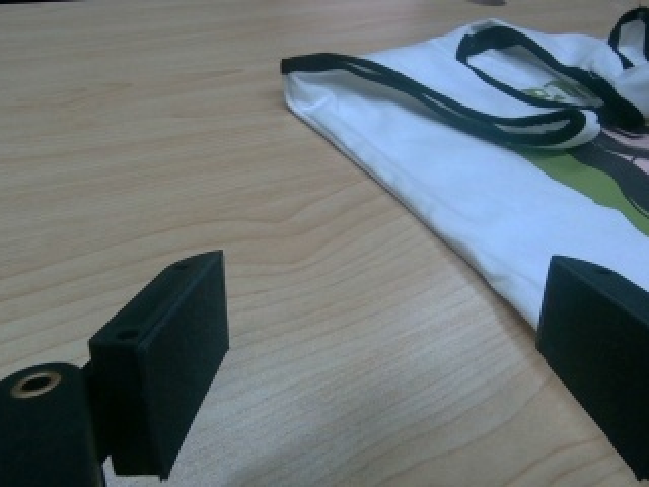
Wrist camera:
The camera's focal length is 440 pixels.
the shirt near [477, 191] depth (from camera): 20.5 centimeters.
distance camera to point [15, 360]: 13.6 centimeters.
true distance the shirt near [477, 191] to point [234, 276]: 11.9 centimeters.
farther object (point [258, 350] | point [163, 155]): Point [163, 155].
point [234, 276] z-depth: 16.4 centimeters.
